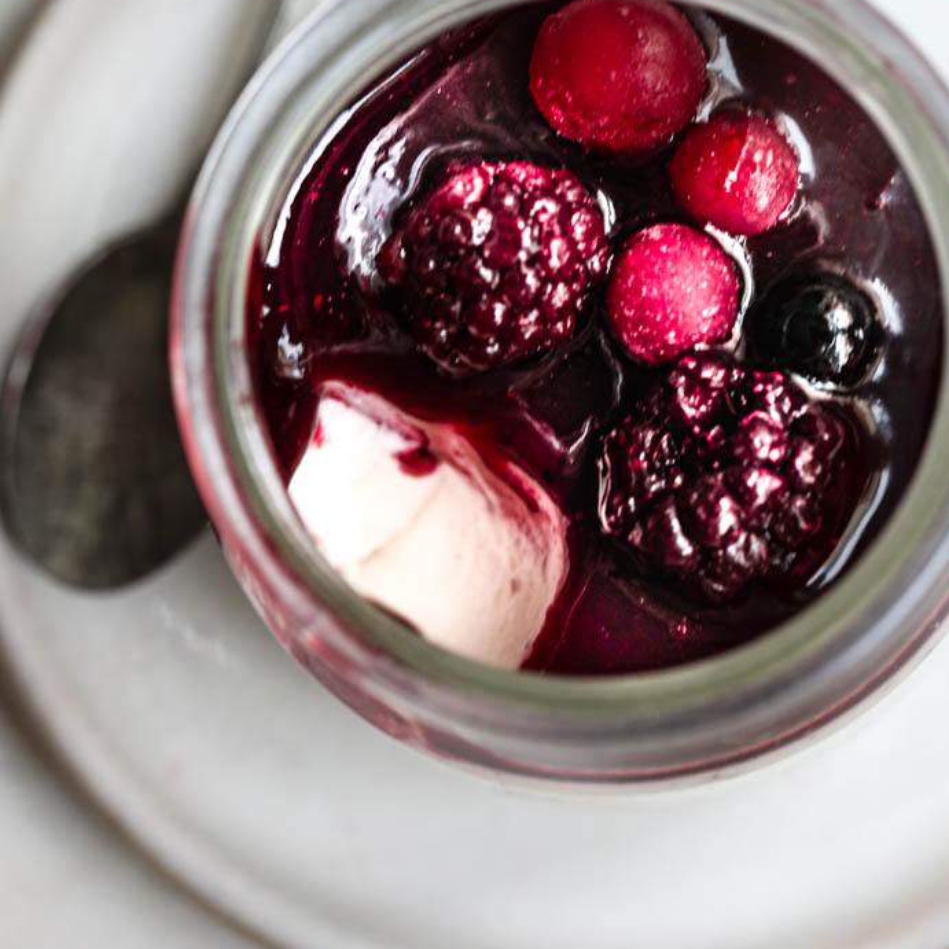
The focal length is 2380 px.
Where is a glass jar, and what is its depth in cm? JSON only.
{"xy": [672, 695], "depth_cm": 20.2}
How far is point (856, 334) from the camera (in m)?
0.22
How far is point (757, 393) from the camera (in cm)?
21.4
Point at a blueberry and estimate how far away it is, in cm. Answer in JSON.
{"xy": [817, 330], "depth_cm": 21.5}
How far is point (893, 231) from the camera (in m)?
0.22
